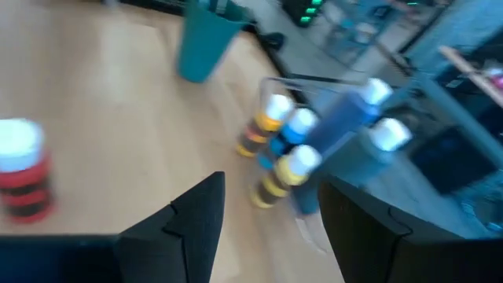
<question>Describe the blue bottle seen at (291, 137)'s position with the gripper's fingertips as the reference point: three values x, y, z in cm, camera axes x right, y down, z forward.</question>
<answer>[4.1, -2.1, 21.2]</answer>
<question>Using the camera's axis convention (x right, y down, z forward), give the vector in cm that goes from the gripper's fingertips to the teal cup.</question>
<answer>[-6.1, -16.5, 22.9]</answer>
